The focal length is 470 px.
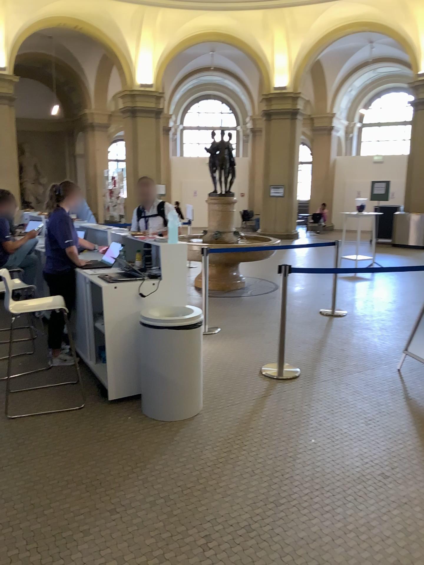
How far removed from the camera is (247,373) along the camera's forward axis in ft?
13.4

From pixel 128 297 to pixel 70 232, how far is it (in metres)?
1.04

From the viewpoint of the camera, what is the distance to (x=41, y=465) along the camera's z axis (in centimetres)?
268

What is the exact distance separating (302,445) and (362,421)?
0.57 meters

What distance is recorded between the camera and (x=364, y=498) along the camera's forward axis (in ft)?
7.99

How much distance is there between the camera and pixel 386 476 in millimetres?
2619

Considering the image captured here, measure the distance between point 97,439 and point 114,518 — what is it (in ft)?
2.56

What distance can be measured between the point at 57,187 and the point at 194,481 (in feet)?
8.90

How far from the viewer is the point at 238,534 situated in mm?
2176

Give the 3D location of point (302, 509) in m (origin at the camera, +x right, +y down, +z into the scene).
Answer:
(0.45, 1.15, 2.35)

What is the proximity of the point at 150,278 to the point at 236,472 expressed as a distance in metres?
1.60

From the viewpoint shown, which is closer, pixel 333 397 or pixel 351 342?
pixel 333 397

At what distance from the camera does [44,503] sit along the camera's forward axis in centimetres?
236

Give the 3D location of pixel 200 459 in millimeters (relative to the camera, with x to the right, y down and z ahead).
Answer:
(-70, 1053, 2770)

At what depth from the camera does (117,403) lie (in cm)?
349

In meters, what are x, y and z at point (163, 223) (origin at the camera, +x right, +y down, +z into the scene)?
(-0.51, -0.60, 4.82)

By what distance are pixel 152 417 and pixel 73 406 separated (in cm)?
64

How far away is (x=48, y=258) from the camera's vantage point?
4.01 m

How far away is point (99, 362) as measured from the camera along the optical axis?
374 centimetres
